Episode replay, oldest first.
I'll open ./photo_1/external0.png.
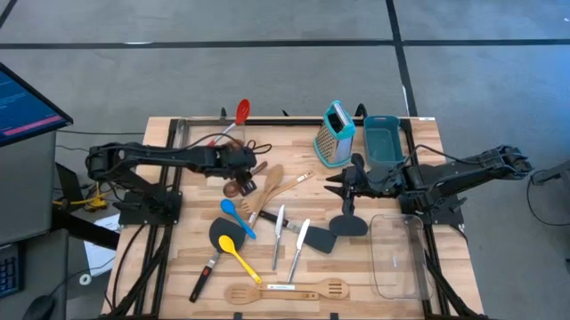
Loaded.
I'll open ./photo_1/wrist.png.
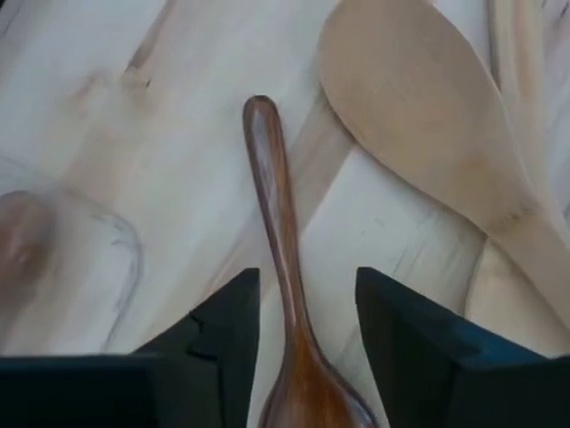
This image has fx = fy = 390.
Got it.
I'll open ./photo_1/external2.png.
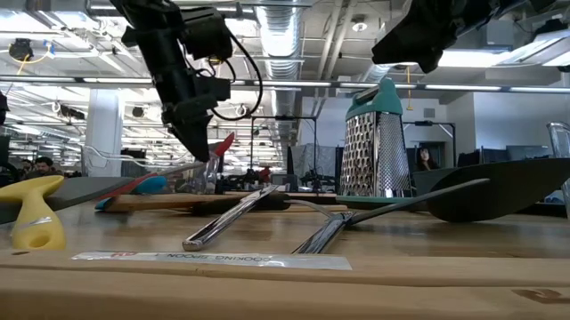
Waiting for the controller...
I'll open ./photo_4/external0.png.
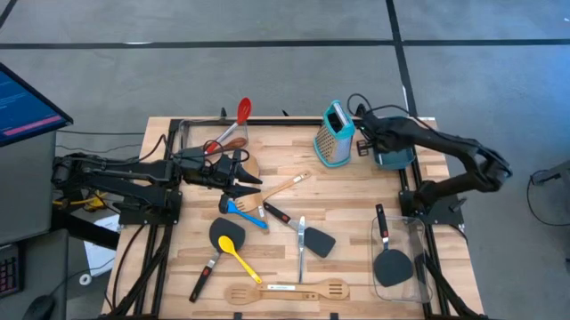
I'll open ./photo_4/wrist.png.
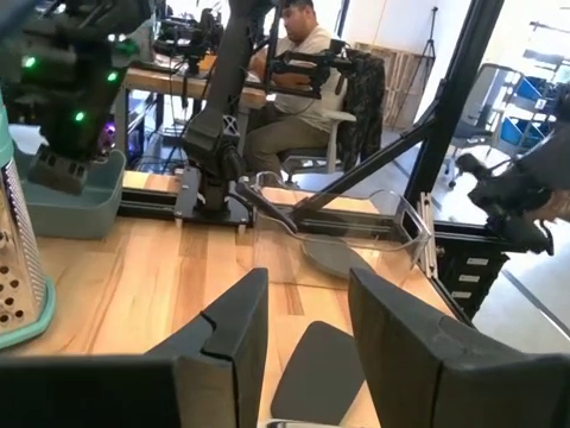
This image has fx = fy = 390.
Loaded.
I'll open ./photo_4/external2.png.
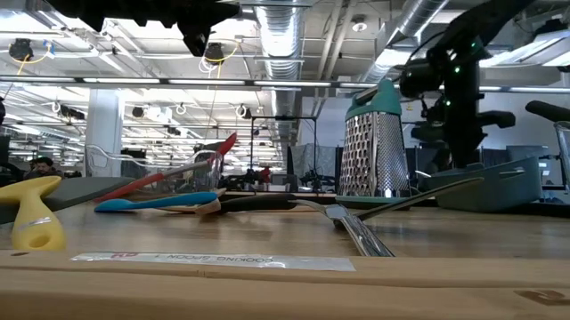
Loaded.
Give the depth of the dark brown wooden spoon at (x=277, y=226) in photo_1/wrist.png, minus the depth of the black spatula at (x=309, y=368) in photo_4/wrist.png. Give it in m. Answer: -0.216
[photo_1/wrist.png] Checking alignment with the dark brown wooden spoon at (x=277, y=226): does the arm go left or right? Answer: left
